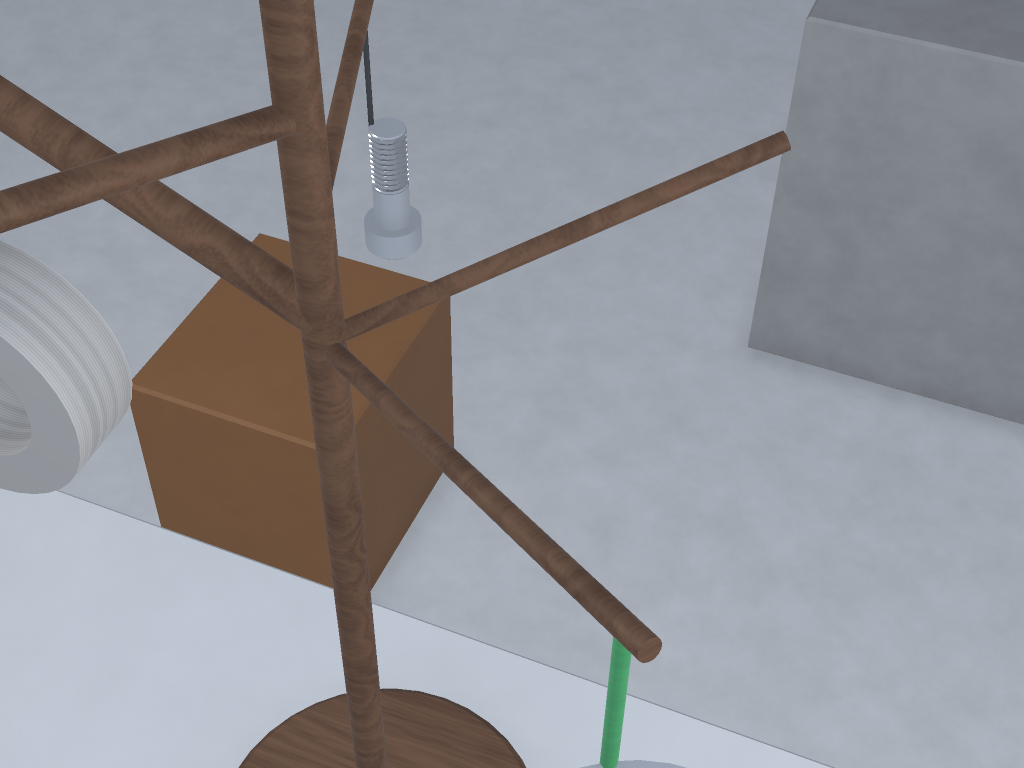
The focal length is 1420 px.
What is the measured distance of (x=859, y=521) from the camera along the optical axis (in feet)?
5.973

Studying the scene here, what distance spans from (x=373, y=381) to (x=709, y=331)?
5.758 ft

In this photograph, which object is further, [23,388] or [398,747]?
[398,747]

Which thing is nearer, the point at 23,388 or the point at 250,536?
the point at 23,388

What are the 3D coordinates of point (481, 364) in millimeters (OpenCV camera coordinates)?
(-43, -28, 2019)

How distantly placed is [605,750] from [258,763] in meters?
0.309

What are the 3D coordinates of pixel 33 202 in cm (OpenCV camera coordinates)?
(-9.1, -3.5, 27.1)

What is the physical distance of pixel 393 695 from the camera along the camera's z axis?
59.8cm

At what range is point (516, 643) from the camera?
1681 mm

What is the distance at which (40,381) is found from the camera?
26.7 cm

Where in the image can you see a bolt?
[391, 194]

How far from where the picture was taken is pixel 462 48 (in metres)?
2.613

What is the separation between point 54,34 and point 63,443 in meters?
2.559

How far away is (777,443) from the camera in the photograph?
1.916 meters

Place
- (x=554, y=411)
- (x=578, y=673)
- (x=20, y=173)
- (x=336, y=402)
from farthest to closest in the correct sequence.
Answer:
(x=20, y=173), (x=554, y=411), (x=578, y=673), (x=336, y=402)

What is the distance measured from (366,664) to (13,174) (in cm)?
205.4

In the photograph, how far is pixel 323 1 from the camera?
8.948ft

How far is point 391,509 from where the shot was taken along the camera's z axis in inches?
67.48
